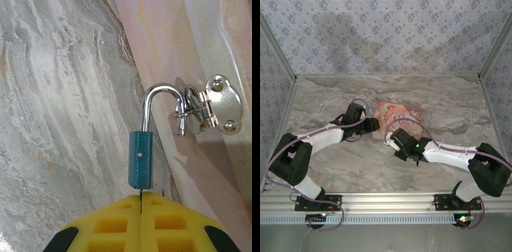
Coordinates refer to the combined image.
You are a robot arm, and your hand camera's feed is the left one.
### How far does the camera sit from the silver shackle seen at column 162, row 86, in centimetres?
About 8.9 cm.

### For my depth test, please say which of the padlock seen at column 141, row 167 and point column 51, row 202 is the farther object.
Point column 51, row 202 is deeper.

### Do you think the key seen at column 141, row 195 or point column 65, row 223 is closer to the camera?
The key seen at column 141, row 195 is in front.

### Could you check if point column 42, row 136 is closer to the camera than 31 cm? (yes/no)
Yes

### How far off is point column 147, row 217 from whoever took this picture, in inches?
Depth: 2.7 in.

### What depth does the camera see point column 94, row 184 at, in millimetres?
Estimated at 135 mm.

